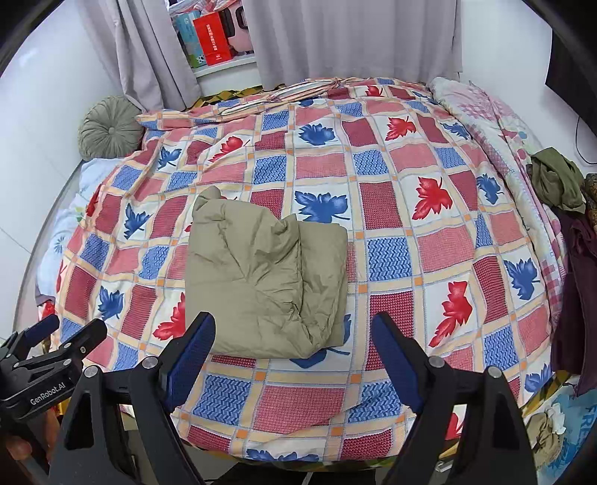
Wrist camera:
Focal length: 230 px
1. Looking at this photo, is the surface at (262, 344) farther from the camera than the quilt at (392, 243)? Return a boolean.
False
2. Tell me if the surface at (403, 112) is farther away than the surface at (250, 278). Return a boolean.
True
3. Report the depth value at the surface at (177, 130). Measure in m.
0.768
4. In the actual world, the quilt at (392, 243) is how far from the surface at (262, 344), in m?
0.343
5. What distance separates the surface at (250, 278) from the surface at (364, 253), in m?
0.251
